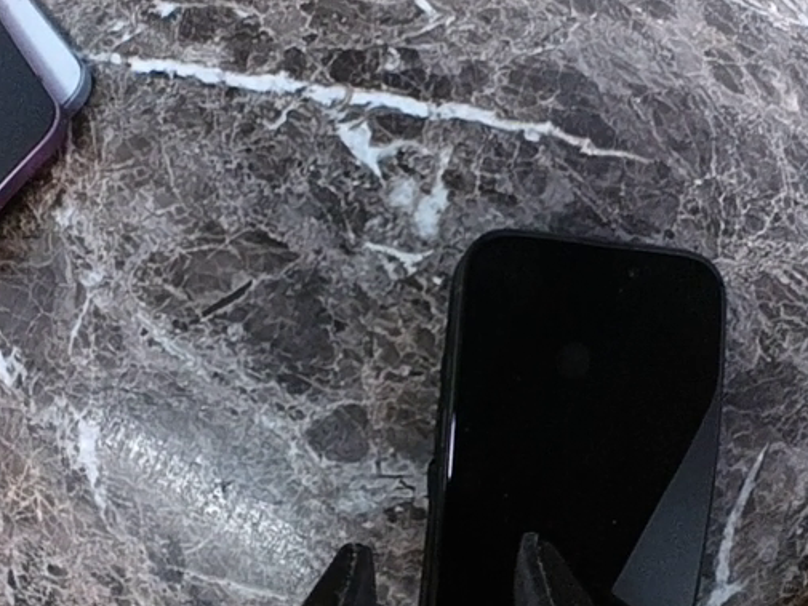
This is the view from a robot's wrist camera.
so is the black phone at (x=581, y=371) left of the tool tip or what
no

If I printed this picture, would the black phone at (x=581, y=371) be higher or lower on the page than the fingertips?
Higher.

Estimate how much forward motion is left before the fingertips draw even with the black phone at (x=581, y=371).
4.6 cm forward.

